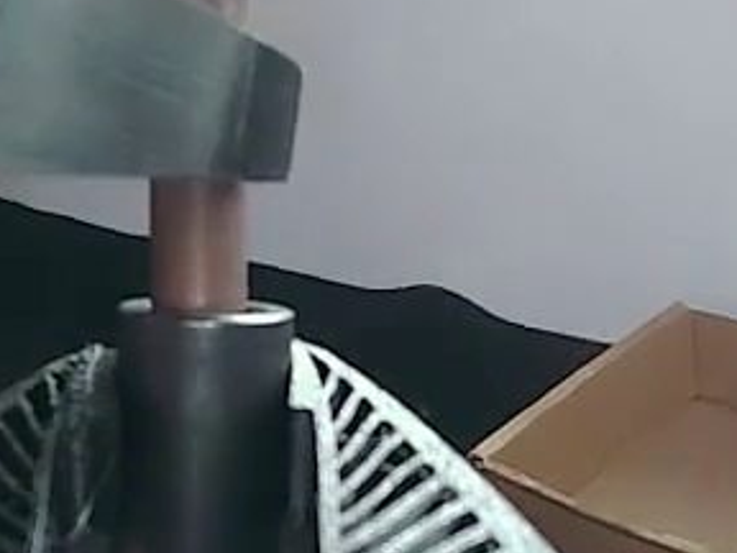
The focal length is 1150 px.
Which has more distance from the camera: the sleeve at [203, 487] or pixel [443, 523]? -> The sleeve at [203, 487], it's more distant.
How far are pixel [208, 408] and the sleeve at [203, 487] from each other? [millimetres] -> About 9 mm.
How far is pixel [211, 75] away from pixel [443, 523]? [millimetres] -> The distance is about 47 mm.
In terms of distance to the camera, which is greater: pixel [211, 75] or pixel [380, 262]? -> Pixel [380, 262] is the more distant one.
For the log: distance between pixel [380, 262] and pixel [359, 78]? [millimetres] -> approx 96 mm
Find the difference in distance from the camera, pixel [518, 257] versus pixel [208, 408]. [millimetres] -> Close to 424 mm.
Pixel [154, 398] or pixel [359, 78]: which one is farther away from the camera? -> Pixel [359, 78] is further.
